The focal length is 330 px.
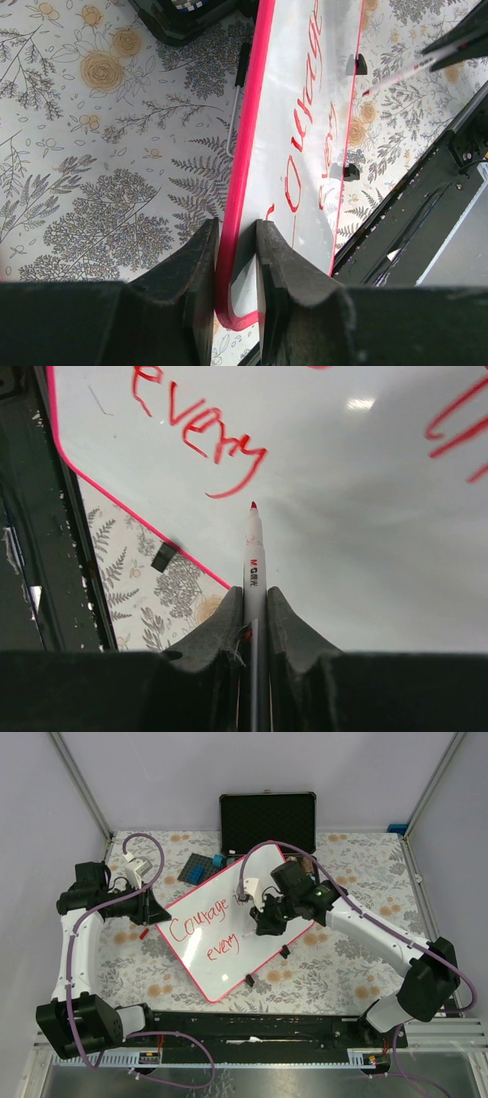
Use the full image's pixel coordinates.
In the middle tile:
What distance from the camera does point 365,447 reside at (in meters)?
0.159

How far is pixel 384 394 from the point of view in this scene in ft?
0.466

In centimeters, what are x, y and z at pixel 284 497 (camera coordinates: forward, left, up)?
(20.2, -2.5, 3.2)

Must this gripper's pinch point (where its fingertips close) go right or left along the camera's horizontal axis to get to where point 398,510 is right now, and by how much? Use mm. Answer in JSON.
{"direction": "right", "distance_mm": 76}

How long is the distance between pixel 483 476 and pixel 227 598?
124 millimetres

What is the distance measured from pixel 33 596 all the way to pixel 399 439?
0.363 metres

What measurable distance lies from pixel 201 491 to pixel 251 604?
12.4cm

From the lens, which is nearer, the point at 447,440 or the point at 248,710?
the point at 248,710

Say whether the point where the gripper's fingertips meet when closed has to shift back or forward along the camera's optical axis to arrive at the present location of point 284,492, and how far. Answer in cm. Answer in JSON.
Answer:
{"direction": "forward", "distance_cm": 5.1}

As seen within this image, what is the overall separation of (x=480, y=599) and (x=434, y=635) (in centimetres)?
4.2

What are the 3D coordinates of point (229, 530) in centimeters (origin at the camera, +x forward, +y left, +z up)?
(24.5, 1.1, 1.3)

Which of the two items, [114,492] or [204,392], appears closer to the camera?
[204,392]

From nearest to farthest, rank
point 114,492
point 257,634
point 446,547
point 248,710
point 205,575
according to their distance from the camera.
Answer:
point 248,710
point 257,634
point 446,547
point 114,492
point 205,575

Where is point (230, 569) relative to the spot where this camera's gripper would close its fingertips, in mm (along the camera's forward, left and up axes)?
(122, 16, 3)

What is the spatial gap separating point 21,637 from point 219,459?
0.978 feet

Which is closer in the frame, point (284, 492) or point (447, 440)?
point (447, 440)

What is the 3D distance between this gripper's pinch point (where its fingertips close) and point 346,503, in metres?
0.077

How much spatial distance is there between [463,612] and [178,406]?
0.209m

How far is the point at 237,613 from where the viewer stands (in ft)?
0.359

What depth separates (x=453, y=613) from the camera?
189 mm

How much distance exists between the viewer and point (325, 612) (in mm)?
246

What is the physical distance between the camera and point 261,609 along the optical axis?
0.130 meters

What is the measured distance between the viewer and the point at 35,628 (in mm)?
347

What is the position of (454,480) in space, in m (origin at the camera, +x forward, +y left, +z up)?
(0.148, -0.097, 0.032)

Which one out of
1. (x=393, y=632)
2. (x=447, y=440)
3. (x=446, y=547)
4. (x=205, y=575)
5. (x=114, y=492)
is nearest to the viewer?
(x=447, y=440)

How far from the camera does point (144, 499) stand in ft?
0.893

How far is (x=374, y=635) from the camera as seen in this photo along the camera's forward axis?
0.765ft
